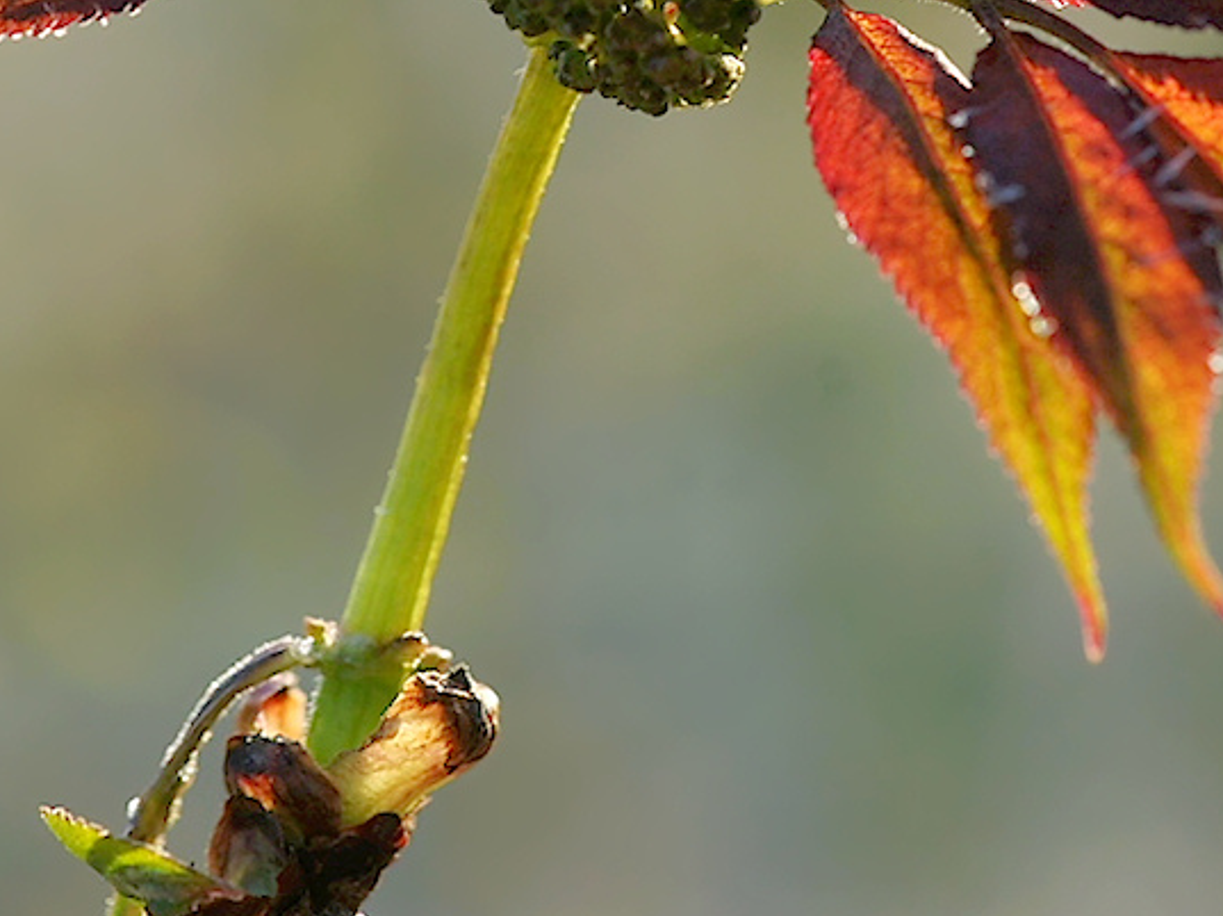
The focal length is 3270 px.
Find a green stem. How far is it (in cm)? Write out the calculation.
Location: (442, 424)
Opposite edges: (331, 755), (547, 60)
Size in pixels = √((547 − 331)² + (755 − 60)²) = 728 px
Physical size ≈ 3.0 cm
Distance = focal length × physical size / size in pixels = 3270 × 3.0 / 728 = 13.5 cm
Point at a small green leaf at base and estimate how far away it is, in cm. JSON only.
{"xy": [133, 867], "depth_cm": 12.9}
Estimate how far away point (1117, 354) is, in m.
0.118
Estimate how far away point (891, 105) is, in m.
0.129
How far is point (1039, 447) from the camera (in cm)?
12.1
